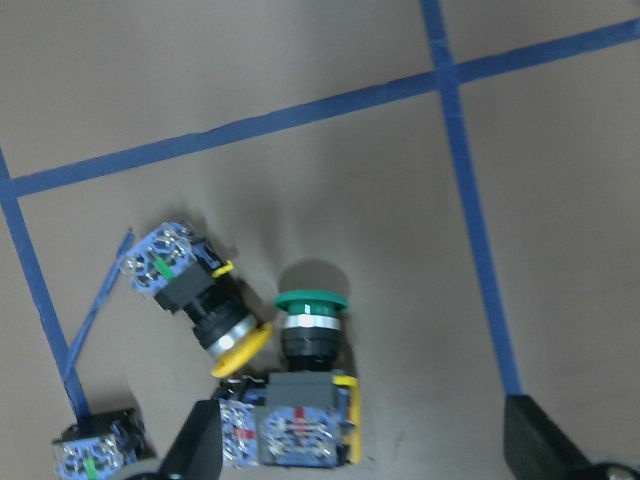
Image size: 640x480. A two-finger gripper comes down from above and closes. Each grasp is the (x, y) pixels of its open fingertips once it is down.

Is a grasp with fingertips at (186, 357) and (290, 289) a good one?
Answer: Yes

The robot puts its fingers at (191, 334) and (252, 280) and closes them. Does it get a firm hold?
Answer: Yes

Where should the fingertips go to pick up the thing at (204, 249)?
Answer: [[168, 322], [254, 250]]

